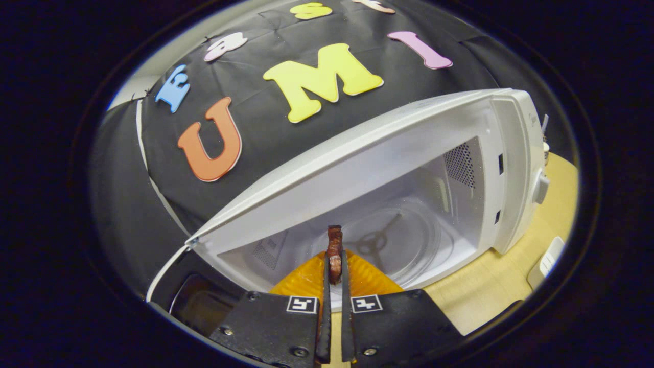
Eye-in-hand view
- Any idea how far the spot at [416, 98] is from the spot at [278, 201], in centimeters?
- About 59.7 centimeters, straight-line.
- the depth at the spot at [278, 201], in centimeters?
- Its depth is about 11.3 centimeters.
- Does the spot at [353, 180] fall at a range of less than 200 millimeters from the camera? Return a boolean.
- true
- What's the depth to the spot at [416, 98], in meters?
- 0.437 meters from the camera.
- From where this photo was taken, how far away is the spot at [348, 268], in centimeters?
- I'd estimate 10.6 centimeters.
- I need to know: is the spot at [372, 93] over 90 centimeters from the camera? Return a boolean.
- false
